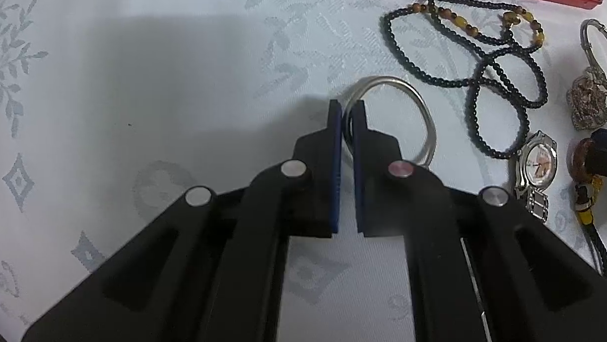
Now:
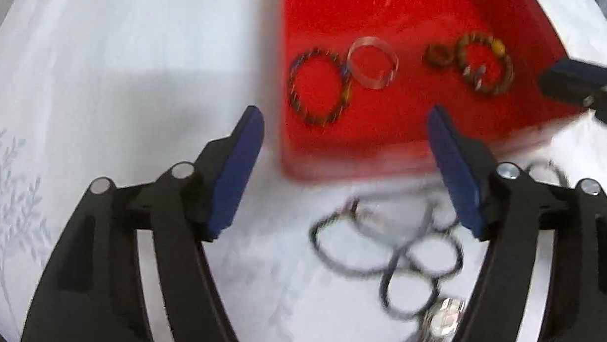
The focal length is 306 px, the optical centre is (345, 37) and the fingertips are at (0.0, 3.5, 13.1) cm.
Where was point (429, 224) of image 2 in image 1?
[510, 39]
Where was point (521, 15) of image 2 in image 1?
out of view
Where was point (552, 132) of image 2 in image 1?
out of view
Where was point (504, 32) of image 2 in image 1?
out of view
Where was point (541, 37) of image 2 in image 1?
out of view
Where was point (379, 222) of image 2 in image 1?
[458, 24]
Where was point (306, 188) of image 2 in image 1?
out of view
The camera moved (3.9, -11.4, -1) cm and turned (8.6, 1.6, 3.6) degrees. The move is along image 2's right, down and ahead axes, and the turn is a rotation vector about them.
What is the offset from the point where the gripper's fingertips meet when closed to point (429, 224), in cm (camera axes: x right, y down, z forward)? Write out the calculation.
In image 1: (510, 39)
Lens distortion: too large to triangulate
Estimated depth: about 18.5 cm
Right of the camera: about 6.0 cm
Down from the camera: about 13.6 cm
From the fingertips = (right, down, depth) - fingertips = (6.0, 13.6, 18.5) - (0.0, 3.5, 13.1) = (6.0, 10.1, 5.4) cm
Would the fingertips close on that exact spot? no
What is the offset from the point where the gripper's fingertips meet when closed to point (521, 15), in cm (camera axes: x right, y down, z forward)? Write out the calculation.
In image 1: out of view, so can't triangulate
Estimated depth: about 28.9 cm
Right of the camera: about 18.9 cm
Down from the camera: about -2.3 cm
From the fingertips = (right, down, depth) - fingertips = (18.9, -2.3, 28.9) - (0.0, 3.5, 13.1) = (18.9, -5.8, 15.8) cm
Would the fingertips close on that exact spot? no
